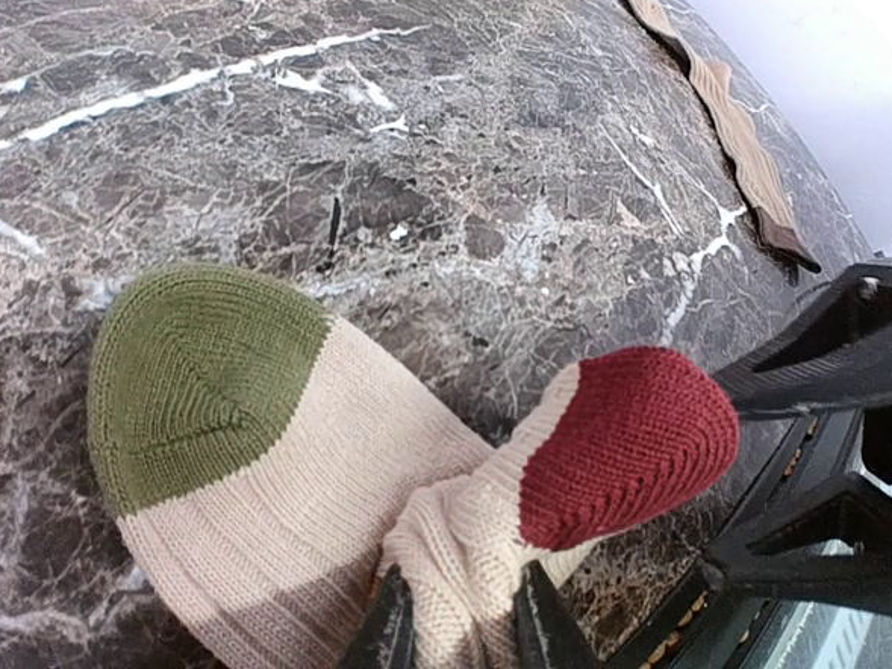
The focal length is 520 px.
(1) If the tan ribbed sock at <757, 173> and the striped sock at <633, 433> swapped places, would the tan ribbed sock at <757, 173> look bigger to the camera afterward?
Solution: yes
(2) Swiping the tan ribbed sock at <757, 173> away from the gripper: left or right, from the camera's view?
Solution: right
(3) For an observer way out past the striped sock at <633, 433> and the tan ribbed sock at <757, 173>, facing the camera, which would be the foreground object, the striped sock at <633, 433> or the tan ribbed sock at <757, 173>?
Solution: the tan ribbed sock
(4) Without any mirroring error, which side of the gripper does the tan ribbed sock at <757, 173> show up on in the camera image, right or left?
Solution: right
